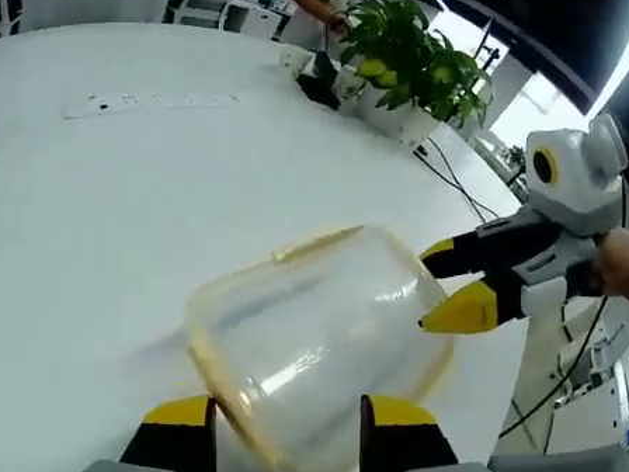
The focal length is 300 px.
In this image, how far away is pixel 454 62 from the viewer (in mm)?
488

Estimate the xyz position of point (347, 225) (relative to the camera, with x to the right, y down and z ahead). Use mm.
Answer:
(37, -12, 336)

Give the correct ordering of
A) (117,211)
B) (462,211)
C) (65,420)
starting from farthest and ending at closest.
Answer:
(462,211)
(117,211)
(65,420)

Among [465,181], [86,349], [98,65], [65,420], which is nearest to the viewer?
[65,420]

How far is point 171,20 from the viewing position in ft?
6.652

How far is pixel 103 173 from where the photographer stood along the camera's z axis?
0.707 feet

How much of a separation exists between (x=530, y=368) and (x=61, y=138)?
9.911 ft

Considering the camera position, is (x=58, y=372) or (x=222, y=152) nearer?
(x=58, y=372)

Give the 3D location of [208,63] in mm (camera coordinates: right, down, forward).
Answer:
(-206, -355, 505)

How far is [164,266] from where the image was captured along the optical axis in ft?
0.637

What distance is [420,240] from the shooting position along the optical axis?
405mm

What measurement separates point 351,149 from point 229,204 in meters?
0.299

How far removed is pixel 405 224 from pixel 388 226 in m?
0.047

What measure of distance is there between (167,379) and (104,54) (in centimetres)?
57.6

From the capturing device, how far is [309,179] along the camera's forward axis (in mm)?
365

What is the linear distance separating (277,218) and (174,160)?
0.397ft

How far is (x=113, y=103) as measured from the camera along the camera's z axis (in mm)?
288

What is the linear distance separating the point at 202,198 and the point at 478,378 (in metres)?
0.357

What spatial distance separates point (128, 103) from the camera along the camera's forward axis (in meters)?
0.301

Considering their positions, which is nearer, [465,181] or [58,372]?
[58,372]

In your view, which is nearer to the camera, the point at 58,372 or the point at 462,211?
the point at 58,372

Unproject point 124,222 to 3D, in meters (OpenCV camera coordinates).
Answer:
(-0.147, -0.013, 0.198)

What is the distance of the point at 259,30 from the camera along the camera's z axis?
2.505 metres
